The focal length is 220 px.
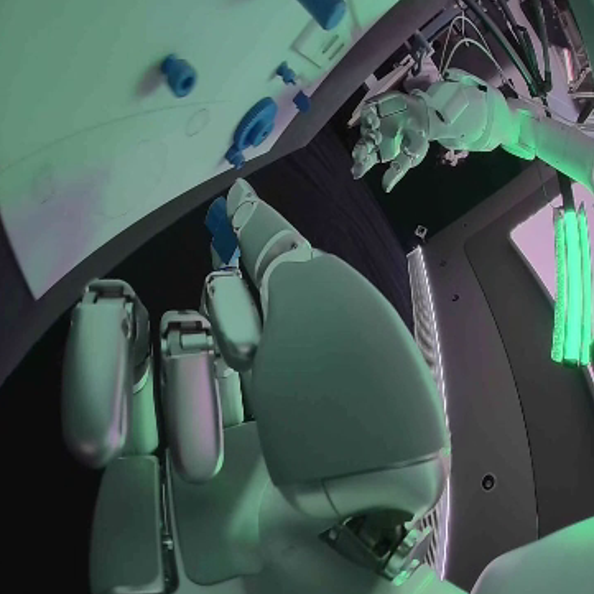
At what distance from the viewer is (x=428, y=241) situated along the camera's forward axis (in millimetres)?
2874

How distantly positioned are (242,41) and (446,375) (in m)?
1.983

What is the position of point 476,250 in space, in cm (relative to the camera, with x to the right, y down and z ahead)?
(202.8, -39.5, 202.3)

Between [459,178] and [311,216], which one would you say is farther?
[459,178]

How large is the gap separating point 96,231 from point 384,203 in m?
3.109

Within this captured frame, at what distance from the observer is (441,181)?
97.03 inches

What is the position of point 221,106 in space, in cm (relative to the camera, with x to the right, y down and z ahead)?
(-6.1, -12.8, 15.1)

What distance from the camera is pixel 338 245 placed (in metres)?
1.449

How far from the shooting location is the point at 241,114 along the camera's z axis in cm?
19.0

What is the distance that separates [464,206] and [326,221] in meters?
2.463

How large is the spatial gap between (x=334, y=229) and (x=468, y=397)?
137.5 cm

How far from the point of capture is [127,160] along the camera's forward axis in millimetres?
105

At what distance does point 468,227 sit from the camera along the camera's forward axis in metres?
2.338

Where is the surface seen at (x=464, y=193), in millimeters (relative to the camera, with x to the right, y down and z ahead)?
(2321, -1105, 2428)

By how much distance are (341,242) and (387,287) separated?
2.147 feet

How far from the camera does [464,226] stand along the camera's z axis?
7.912 ft

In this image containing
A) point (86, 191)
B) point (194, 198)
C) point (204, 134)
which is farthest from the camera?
point (194, 198)

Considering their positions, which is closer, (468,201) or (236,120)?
(236,120)

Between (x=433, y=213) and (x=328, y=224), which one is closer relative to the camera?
(x=328, y=224)

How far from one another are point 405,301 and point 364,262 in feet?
2.656

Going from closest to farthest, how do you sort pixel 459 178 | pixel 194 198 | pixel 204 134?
pixel 204 134 → pixel 194 198 → pixel 459 178

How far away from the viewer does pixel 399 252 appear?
2.687m

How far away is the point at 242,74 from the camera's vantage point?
13.7cm
